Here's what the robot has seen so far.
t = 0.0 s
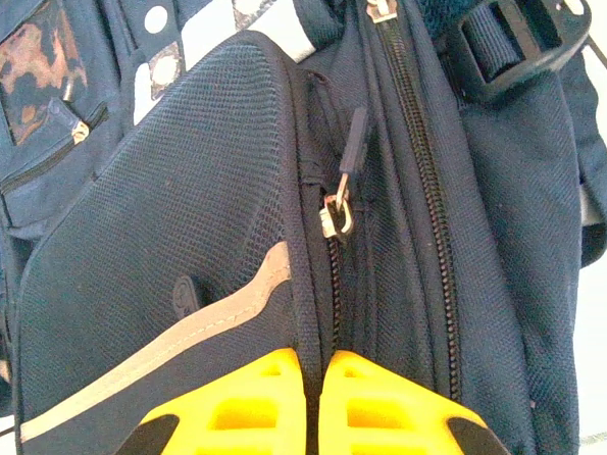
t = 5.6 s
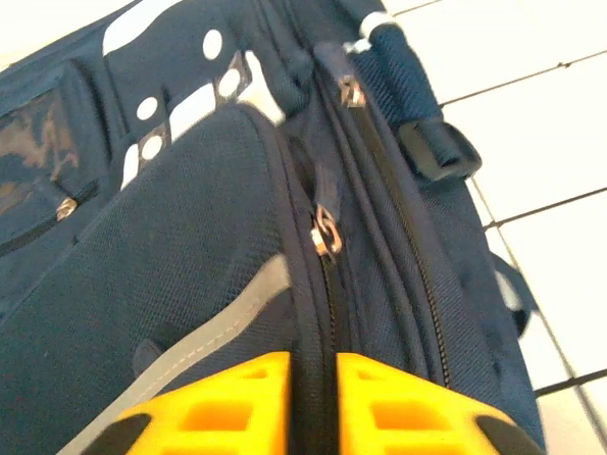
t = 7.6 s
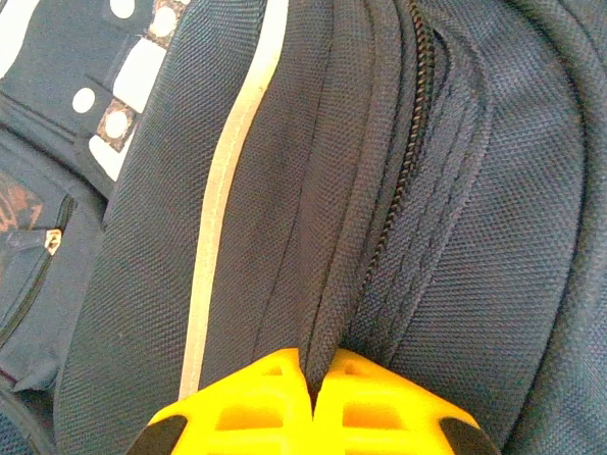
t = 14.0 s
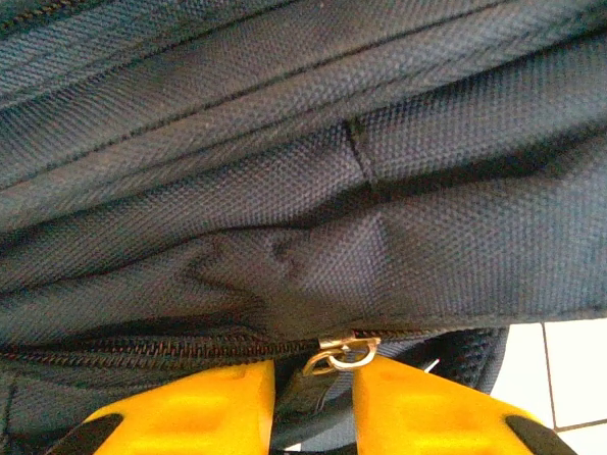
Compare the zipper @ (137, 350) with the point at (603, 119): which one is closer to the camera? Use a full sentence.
The zipper @ (137, 350) and the point at (603, 119) differ in depth, and the closer of them is the point at (603, 119).
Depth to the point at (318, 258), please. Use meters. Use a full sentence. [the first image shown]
The z-distance from the camera to the point at (318, 258) is 0.098 m.
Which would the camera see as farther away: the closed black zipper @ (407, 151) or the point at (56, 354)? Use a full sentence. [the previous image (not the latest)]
Between the point at (56, 354) and the closed black zipper @ (407, 151), the one that lies farther from the camera is the point at (56, 354).
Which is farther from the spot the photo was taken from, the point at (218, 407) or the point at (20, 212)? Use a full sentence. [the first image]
Of the point at (218, 407) and the point at (20, 212), the one sitting further away is the point at (20, 212).
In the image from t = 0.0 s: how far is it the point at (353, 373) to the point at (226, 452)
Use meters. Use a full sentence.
The actual distance between the point at (353, 373) and the point at (226, 452) is close to 0.030 m.
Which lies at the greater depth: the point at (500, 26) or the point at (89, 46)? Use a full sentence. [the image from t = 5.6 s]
Of the point at (500, 26) and the point at (89, 46), the one farther from the camera is the point at (89, 46).
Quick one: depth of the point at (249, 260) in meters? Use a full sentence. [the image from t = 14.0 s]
The range from the camera to the point at (249, 260) is 0.080 m.
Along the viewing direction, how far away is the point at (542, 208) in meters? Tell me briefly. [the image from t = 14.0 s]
The depth of the point at (542, 208) is 0.061 m.
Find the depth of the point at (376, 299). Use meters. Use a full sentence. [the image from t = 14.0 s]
Relative to the camera, the point at (376, 299) sits at a depth of 0.078 m.
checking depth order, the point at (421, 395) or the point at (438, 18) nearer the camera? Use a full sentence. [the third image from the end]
Of the point at (421, 395) and the point at (438, 18), the shallower in depth is the point at (421, 395).
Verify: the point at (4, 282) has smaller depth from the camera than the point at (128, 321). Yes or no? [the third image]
no
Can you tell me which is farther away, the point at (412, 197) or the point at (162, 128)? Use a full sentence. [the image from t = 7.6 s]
Out of the point at (412, 197) and the point at (162, 128), the one further from the camera is the point at (162, 128).
